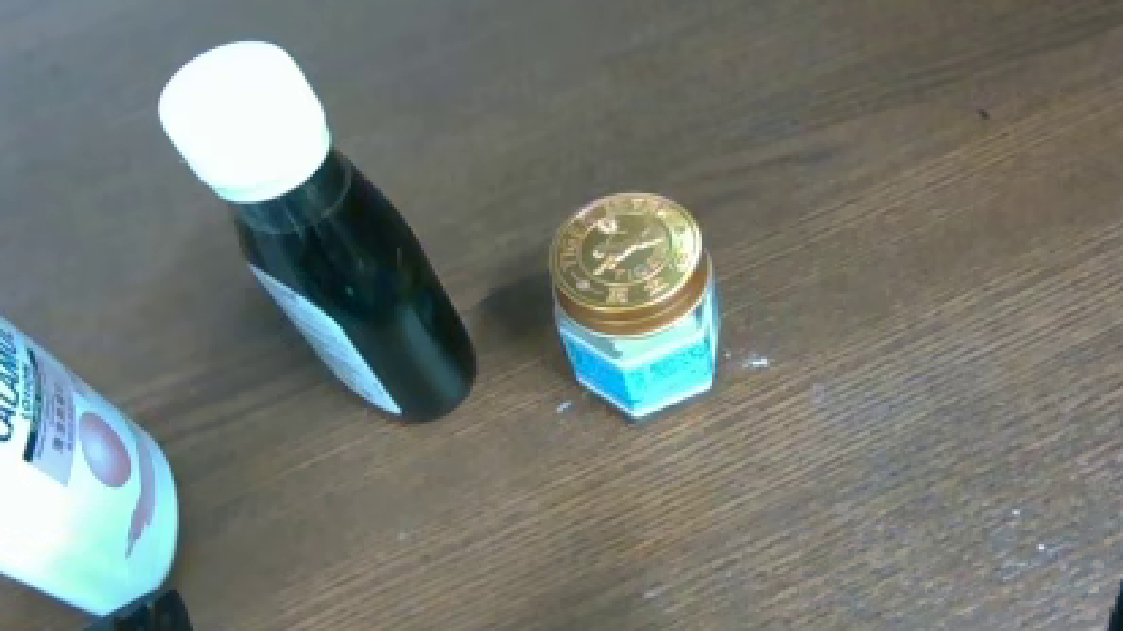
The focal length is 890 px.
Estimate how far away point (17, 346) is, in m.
0.196
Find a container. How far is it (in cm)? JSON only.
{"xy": [634, 278], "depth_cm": 21.4}
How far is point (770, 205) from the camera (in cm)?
28.9
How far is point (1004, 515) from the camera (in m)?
0.218
